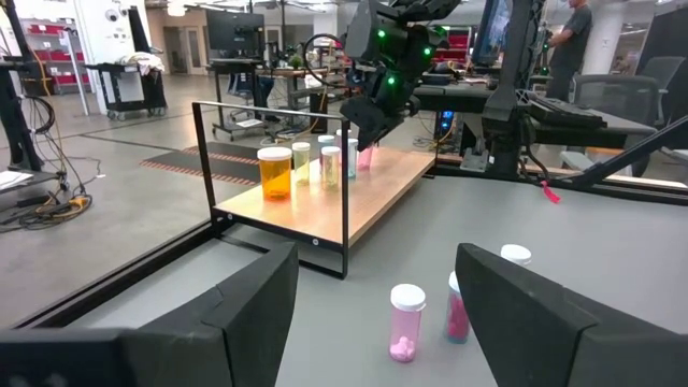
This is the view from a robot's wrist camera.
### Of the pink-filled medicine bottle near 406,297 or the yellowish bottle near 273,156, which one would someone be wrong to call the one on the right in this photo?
the yellowish bottle

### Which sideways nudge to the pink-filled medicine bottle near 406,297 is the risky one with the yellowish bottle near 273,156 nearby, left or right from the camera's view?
left

